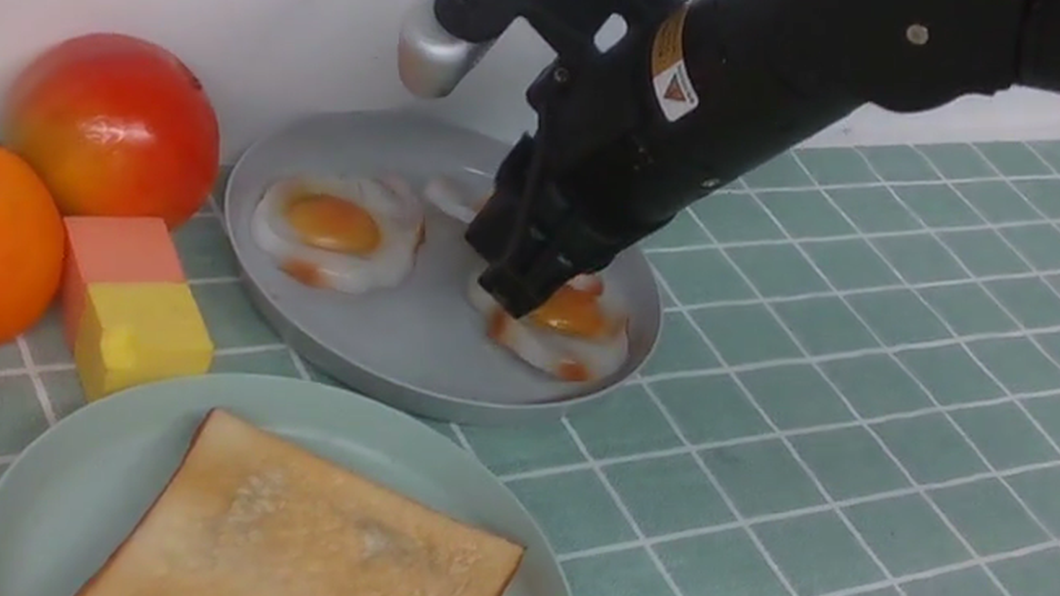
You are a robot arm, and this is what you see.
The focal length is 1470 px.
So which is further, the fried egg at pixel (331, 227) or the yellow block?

fried egg

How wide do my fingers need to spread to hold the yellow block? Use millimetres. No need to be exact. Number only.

42

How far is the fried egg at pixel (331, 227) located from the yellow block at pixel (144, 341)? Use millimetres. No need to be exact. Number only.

139

